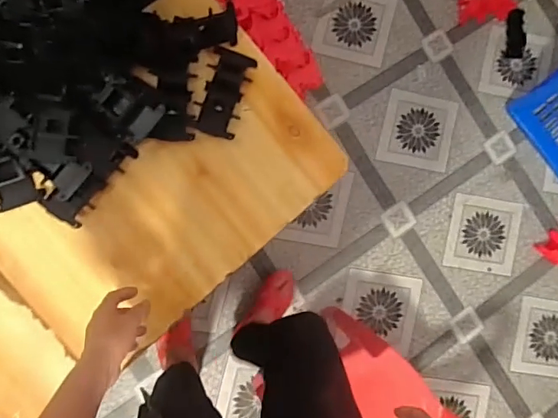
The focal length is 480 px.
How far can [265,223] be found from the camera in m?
0.766

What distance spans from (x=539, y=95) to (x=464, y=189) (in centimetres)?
39.5

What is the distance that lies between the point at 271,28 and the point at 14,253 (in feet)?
2.374

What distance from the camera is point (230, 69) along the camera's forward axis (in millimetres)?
737

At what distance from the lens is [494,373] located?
1379 mm

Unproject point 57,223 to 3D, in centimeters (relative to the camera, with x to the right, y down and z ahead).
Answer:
(-32.0, 2.1, 69.0)

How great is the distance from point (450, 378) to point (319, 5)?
1122mm

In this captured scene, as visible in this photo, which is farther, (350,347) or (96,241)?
(350,347)

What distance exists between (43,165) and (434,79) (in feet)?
3.727

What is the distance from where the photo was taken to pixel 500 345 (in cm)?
139.1

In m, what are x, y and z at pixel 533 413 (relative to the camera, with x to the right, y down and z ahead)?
(0.730, 0.587, 1.388)

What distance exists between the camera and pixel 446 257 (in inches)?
54.53

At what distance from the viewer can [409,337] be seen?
134.0cm

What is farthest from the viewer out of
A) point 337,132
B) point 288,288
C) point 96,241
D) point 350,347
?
point 337,132

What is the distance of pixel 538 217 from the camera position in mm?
1429

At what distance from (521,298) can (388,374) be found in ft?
2.182

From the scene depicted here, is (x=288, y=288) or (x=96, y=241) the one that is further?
(x=288, y=288)

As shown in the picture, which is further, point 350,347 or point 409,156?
point 409,156

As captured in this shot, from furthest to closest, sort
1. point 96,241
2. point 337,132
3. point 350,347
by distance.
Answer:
point 337,132, point 350,347, point 96,241

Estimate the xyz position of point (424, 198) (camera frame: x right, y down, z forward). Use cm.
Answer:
(42.1, -3.1, 138.1)

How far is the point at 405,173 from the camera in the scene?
4.501ft

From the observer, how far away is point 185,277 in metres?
0.739

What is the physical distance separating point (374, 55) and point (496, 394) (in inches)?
40.88
